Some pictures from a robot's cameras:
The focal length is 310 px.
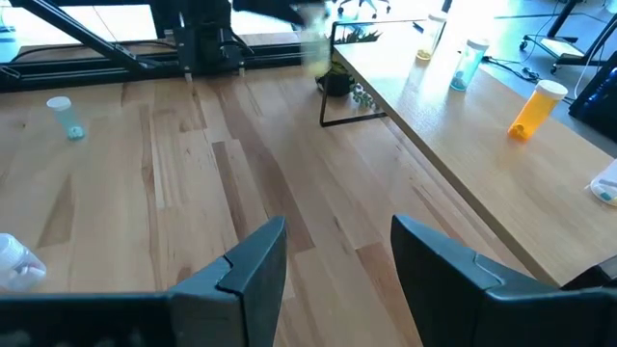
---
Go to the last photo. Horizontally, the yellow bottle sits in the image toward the right.
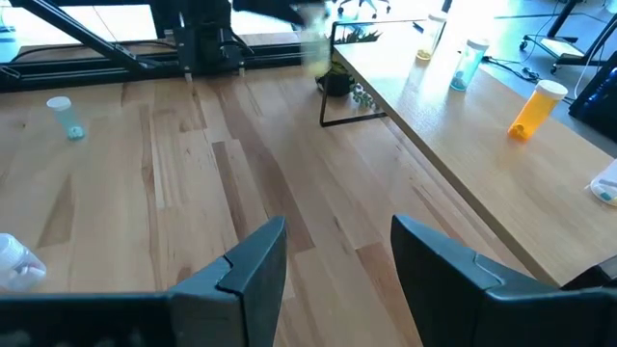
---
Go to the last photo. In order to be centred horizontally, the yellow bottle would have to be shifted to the left.
